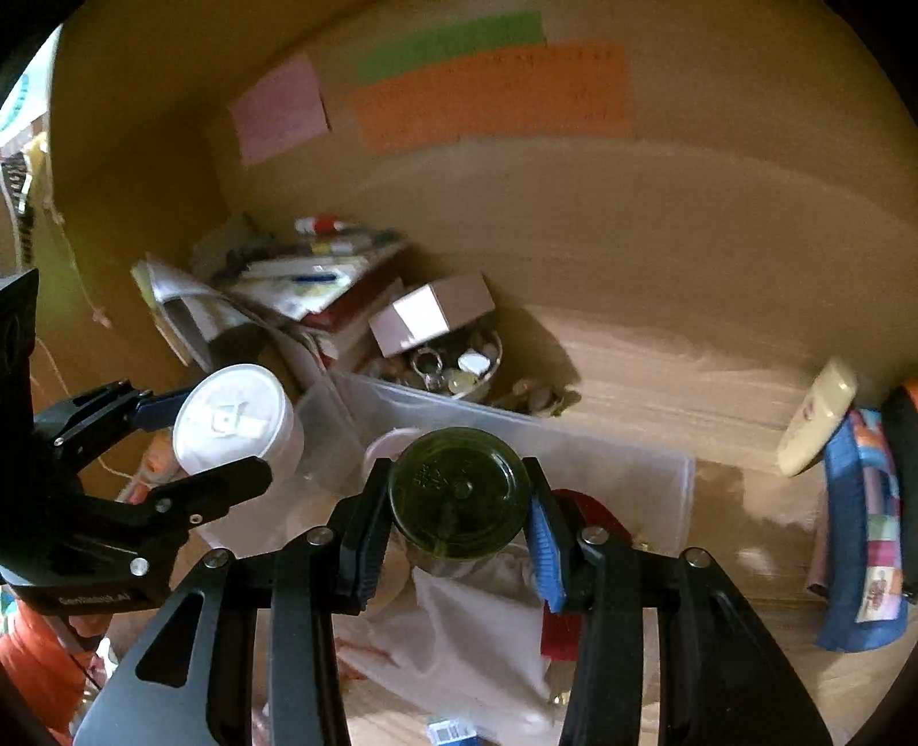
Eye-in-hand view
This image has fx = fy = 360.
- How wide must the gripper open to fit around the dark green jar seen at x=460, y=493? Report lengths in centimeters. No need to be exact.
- About 4 centimeters across.
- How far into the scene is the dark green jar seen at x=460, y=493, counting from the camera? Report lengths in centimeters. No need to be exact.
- I'd estimate 10 centimeters.
